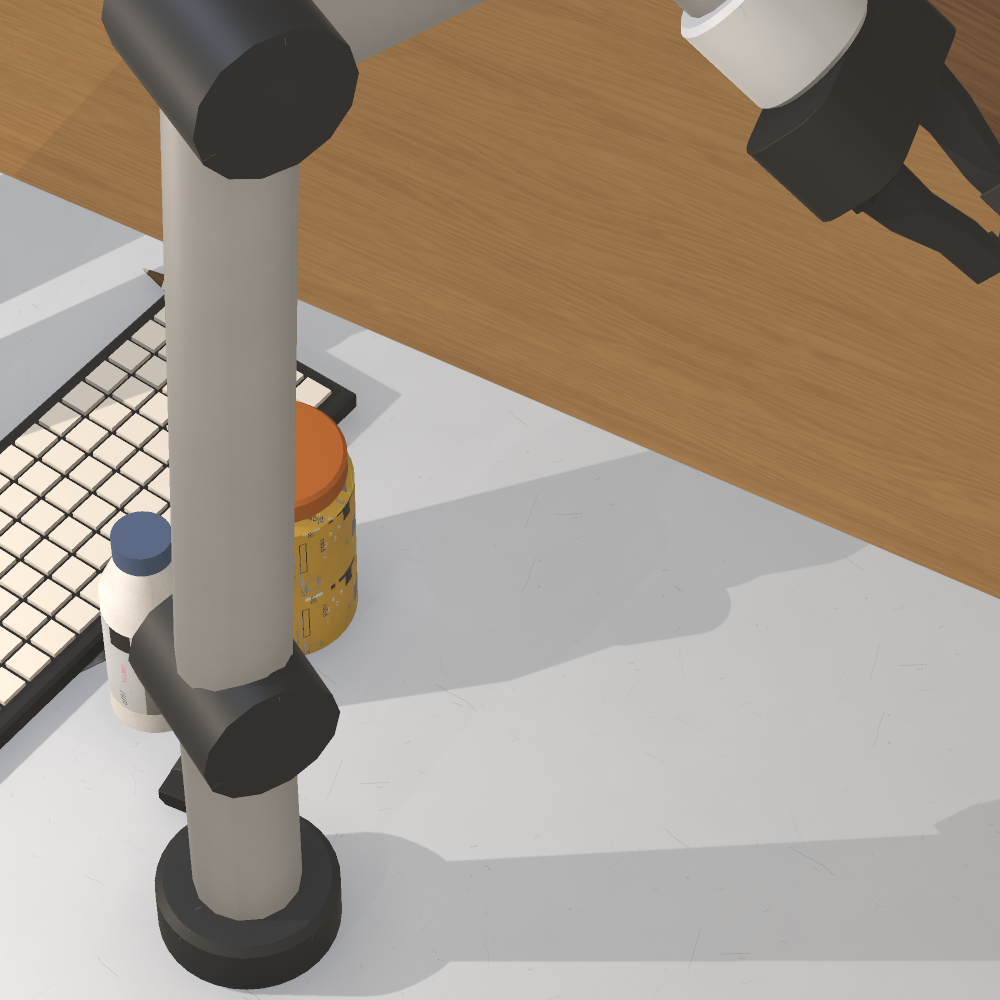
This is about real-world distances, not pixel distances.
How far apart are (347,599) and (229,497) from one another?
36.9 cm

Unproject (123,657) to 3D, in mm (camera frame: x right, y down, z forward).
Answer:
(-185, 77, 1745)

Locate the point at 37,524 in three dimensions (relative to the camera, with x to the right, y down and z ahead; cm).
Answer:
(-24.1, 1.3, 185.1)

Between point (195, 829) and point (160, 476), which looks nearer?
point (195, 829)

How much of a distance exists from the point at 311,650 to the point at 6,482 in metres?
0.193

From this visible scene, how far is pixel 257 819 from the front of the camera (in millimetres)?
1614

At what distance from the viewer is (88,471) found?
187.5 centimetres

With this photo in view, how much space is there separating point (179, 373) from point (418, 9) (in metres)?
0.171

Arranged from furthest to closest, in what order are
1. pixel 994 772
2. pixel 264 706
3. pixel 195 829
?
pixel 994 772
pixel 195 829
pixel 264 706

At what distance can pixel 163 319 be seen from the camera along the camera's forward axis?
1946mm

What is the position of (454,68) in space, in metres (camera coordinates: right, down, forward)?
(-0.043, -0.409, 3.370)

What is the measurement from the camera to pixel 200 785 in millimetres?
1601

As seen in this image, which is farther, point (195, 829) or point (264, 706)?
point (195, 829)

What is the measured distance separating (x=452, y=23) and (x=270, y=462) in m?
2.023

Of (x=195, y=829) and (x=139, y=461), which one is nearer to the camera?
(x=195, y=829)

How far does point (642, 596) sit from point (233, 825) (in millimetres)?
319

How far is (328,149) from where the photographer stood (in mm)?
3298

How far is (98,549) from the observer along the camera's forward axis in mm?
1841

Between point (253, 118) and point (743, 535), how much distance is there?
0.657 m

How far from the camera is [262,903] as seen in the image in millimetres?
1666

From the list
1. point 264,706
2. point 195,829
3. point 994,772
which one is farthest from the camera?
point 994,772

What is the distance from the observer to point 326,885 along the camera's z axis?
1.688 metres

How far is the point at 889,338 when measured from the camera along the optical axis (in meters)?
3.152
